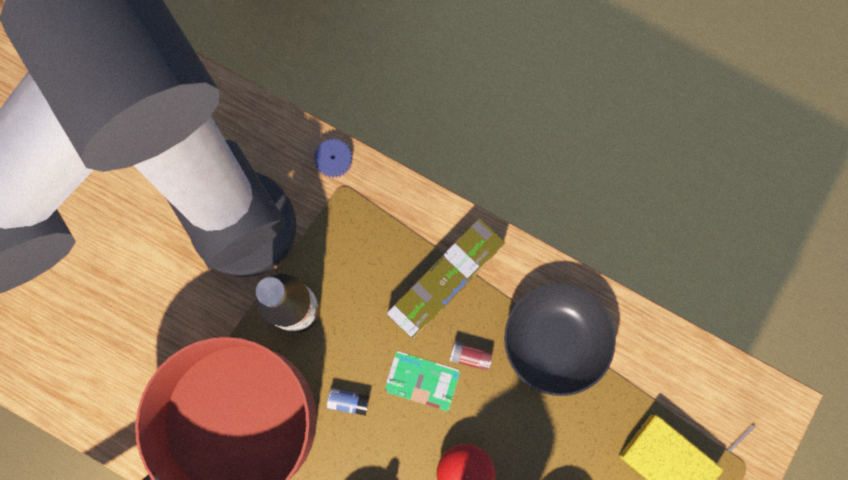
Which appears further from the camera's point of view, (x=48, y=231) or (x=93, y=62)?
(x=48, y=231)

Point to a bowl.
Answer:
[560, 339]

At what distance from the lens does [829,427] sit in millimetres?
1933

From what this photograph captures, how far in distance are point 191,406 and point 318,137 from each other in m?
0.387

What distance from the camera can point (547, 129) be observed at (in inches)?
79.85

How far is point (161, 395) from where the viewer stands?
3.799 ft

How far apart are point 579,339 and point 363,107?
0.974 metres

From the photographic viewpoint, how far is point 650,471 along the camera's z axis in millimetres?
1159

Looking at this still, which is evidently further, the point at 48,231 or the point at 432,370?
the point at 432,370

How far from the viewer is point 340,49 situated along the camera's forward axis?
6.736 feet

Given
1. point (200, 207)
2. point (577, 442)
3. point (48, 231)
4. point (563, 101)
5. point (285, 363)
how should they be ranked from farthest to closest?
point (563, 101), point (577, 442), point (285, 363), point (200, 207), point (48, 231)

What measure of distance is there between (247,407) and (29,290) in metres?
0.326

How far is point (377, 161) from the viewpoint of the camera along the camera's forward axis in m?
1.258

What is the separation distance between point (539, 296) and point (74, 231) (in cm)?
61.4

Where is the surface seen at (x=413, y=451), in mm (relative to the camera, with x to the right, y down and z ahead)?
(-13, 268, 1196)

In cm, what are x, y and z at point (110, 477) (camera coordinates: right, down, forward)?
(-63.4, 48.1, 190.8)

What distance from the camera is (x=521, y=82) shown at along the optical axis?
2044mm

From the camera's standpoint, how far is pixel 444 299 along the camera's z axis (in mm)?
1190

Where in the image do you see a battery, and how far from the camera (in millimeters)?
[348, 401], 1180 millimeters
